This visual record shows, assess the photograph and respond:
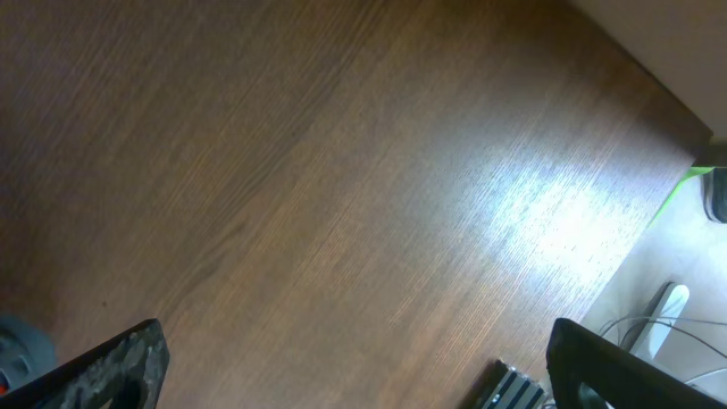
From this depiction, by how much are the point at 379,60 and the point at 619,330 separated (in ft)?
4.973

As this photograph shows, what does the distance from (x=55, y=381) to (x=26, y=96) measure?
37.9cm

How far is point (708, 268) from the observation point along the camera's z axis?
1.389m

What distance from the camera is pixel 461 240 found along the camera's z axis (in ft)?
1.297

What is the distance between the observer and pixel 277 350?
383 mm

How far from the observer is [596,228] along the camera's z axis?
1.364 ft

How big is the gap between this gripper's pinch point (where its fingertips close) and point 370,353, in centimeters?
32.9

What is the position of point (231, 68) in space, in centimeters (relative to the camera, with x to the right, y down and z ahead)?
(-12.1, -12.7, 34.5)

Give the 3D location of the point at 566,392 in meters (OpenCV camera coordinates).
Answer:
(0.049, 0.045, 0.086)

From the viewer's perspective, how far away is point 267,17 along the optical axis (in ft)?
1.130

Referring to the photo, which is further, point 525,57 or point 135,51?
point 525,57

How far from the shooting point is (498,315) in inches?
16.22

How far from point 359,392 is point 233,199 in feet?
0.811

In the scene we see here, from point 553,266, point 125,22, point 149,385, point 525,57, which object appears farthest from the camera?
point 553,266

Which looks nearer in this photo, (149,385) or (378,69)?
(149,385)

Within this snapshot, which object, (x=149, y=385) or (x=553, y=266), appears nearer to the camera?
(x=149, y=385)

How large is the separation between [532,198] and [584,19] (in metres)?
0.195

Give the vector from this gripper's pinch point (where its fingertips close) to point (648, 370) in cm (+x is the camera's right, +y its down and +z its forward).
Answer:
(5.3, -0.4, -2.8)

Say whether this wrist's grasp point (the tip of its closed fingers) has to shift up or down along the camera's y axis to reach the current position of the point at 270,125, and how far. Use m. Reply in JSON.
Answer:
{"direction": "up", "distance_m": 0.110}

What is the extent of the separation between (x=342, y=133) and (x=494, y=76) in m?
0.169

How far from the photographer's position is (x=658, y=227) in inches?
52.59

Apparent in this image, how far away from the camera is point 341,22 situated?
1.159 ft

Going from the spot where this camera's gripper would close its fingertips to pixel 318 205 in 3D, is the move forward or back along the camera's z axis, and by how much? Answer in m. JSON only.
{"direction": "forward", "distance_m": 0.276}

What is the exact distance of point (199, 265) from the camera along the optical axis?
1.188 feet

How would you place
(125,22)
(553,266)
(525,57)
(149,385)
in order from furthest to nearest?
(553,266) → (525,57) → (125,22) → (149,385)

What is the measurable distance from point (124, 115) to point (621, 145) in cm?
51.5

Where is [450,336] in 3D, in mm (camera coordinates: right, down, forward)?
(100, 148, 408)
